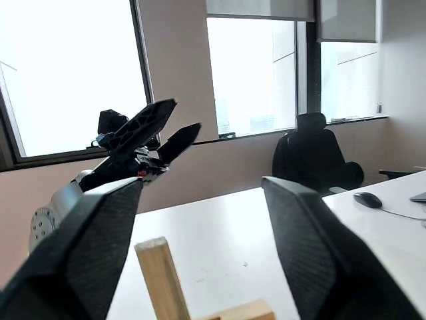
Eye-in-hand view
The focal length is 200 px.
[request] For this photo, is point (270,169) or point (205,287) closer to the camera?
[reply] point (205,287)
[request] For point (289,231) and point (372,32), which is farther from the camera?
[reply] point (372,32)
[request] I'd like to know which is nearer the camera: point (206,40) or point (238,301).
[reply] point (238,301)
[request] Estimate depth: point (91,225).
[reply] 0.064 meters
